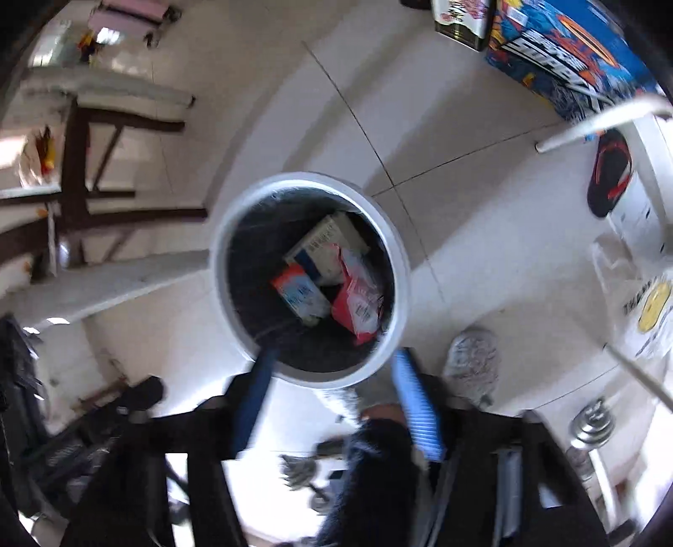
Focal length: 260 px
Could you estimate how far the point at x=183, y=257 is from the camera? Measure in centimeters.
44.3 centimeters.
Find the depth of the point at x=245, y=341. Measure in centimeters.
31.8 centimeters.
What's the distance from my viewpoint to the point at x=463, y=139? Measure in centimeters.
37.7 centimeters.
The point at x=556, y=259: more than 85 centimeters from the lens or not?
No.
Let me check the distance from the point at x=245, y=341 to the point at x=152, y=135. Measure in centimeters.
88.9 centimeters.
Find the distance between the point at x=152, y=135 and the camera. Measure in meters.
0.645 meters.
